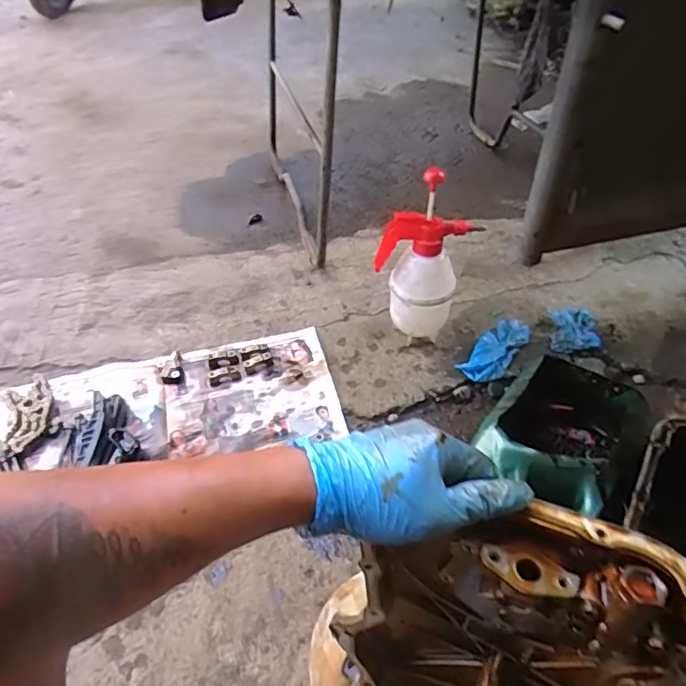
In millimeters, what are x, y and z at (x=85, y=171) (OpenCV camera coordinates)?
(-699, -466, 1488)

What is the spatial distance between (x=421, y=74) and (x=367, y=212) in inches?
37.78

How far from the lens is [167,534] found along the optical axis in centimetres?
27.0

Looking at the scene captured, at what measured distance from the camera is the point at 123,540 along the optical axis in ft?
0.844

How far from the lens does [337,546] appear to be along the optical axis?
0.769m

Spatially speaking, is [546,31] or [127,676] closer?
[127,676]

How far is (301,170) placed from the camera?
1546 mm

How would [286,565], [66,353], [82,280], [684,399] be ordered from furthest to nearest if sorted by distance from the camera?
[82,280] → [66,353] → [684,399] → [286,565]

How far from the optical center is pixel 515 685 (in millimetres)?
460

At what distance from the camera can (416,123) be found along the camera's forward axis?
1.664 meters

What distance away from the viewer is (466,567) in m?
0.385

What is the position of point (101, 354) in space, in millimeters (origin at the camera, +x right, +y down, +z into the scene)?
(-457, 22, 1036)

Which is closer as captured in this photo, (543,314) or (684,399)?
(684,399)

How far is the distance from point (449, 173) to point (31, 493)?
1407 mm

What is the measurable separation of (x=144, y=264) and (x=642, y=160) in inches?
38.69

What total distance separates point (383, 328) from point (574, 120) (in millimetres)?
482

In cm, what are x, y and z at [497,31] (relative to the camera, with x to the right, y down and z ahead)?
(64.5, -129.7, 228.4)

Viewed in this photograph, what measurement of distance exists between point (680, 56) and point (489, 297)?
0.526 meters

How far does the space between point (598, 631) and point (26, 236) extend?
54.73 inches

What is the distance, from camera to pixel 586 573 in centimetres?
33.9

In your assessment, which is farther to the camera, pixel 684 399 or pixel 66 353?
pixel 66 353

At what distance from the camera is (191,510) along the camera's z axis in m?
0.279

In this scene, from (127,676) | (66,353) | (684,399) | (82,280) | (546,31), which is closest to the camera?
(127,676)
